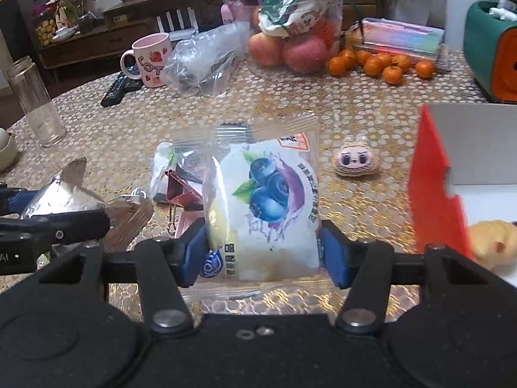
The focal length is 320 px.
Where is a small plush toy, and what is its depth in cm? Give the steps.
Position in the image: (355, 160)
Edge pixels: (333, 161), (373, 151)
Size in the image = √((373 − 333)² + (161 − 151)²) = 41 px
Real size ≈ 4.7 cm
Distance = focal length × real size ÷ size in the image = 320 × 4.7 ÷ 41 = 36.7 cm
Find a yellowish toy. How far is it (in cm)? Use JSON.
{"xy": [496, 242], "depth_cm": 20.9}
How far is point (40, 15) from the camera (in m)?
1.94
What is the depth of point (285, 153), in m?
0.14
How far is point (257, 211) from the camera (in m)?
0.12
